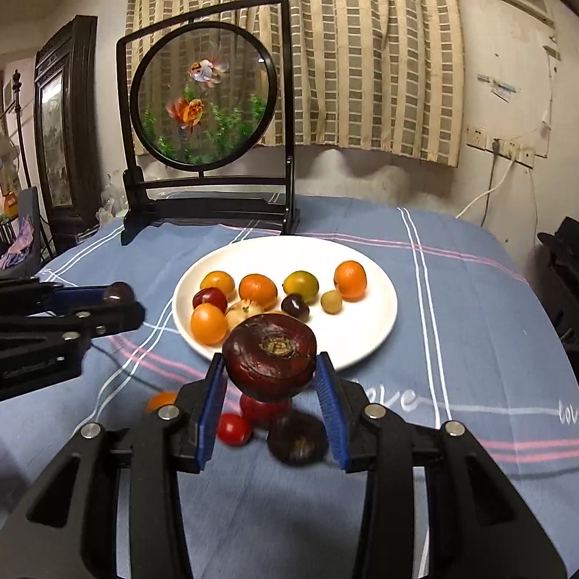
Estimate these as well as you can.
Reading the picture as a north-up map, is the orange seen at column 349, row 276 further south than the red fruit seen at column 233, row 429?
no
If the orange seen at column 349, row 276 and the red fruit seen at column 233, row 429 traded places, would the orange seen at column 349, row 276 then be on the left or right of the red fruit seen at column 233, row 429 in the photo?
left
